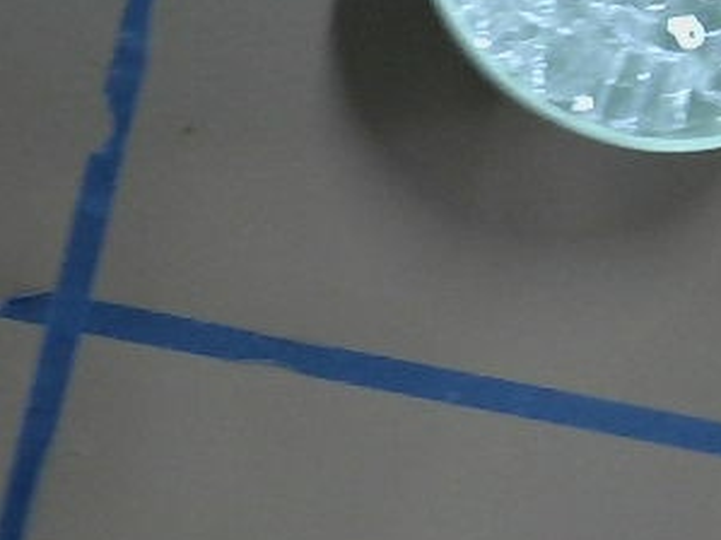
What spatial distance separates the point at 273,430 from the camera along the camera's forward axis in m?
0.323

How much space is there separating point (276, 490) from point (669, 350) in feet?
0.406

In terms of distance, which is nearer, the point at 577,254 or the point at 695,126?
the point at 695,126

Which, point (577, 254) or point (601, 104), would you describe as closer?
point (601, 104)

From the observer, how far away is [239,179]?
0.320 meters

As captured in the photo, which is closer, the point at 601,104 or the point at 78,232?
the point at 601,104

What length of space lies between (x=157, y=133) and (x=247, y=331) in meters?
0.062

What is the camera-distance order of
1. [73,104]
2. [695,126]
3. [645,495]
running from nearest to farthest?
[695,126]
[73,104]
[645,495]

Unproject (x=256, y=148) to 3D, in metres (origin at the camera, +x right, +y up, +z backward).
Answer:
(-0.030, 0.035, -0.320)

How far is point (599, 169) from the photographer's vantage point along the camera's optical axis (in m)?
0.332

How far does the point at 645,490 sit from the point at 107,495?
157 mm

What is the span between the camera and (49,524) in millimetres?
316

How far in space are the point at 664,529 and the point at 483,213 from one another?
109 millimetres

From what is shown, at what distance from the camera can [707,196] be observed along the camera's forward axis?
0.336 metres

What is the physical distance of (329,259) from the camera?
0.323 m

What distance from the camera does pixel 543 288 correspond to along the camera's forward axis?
33.1 centimetres

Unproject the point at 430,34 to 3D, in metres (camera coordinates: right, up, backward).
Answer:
(0.021, 0.069, -0.325)

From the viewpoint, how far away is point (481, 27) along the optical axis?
28.7 centimetres

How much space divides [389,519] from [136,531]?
72 millimetres

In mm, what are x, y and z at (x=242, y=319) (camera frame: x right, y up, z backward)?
(-34, -14, -321)

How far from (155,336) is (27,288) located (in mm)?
38

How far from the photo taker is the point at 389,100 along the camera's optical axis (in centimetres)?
32.4

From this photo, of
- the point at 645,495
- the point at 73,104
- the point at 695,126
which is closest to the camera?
the point at 695,126
